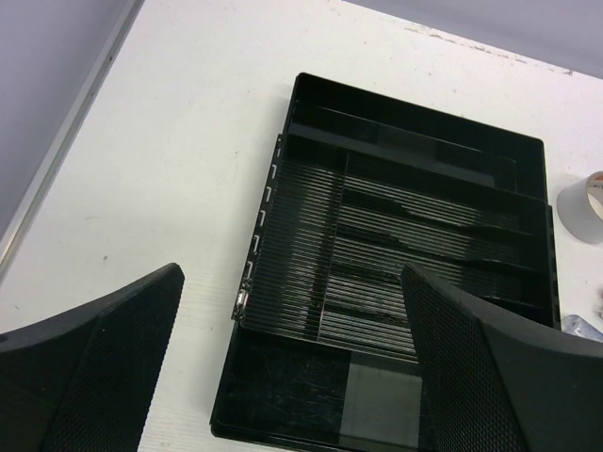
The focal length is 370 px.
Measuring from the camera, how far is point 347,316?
1.260 ft

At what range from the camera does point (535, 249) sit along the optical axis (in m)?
0.42

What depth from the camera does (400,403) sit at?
1.204 feet

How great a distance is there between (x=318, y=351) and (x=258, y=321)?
0.07 m

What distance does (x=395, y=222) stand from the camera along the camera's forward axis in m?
0.43

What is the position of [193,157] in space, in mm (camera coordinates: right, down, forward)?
(-132, -82, 424)

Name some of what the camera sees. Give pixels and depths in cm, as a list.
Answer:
- tray [415,117]: 46.4 cm

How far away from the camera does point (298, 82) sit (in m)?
0.42

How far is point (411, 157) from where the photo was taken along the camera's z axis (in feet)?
1.56

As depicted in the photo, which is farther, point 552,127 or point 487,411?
point 552,127

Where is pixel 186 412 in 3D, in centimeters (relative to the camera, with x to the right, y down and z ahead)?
(-11.1, 16.9, 33.4)

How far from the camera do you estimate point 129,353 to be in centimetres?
10.7

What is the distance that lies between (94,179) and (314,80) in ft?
0.89

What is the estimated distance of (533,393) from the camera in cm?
6.4

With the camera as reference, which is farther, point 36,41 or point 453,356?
point 36,41

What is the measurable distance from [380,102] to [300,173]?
137 mm

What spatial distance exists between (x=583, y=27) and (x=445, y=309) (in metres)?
0.68

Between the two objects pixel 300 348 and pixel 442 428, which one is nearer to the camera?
pixel 442 428
